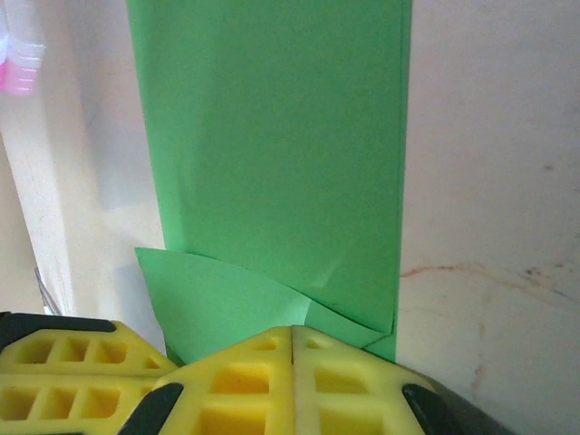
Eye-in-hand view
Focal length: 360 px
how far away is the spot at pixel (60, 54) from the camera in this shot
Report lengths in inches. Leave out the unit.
7.9
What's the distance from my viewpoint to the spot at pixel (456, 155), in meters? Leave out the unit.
0.054
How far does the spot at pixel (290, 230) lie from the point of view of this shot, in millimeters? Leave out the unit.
86
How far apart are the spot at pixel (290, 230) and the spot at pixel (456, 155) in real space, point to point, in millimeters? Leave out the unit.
42
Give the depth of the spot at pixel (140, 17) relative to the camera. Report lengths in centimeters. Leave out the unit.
11.8
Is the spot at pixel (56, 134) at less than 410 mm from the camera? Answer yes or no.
Yes.
